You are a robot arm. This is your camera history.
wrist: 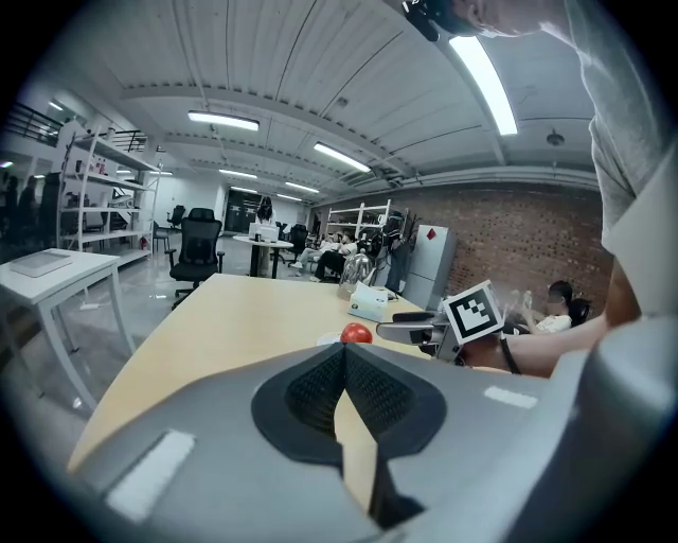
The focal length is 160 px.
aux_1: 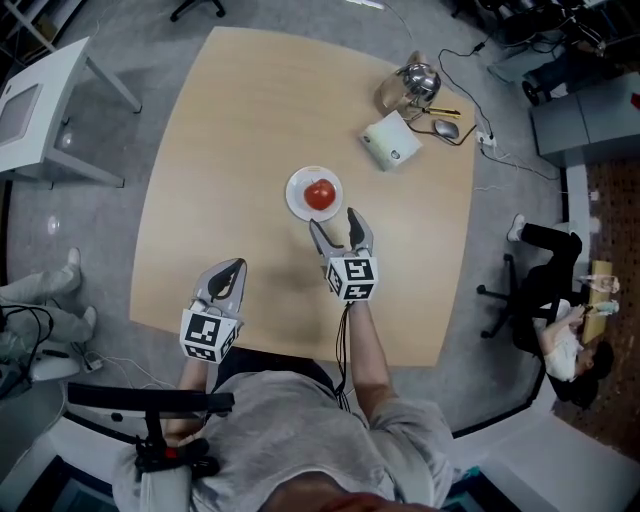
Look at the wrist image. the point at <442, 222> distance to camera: 2.78 m.
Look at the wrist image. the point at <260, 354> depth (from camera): 0.31 m.
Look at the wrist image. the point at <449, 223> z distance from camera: 2.66 m.
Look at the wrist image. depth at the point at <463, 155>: 2.02 m.
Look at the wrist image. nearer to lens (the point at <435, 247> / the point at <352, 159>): The point at <435, 247>.
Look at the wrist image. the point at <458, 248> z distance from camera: 2.52 m.
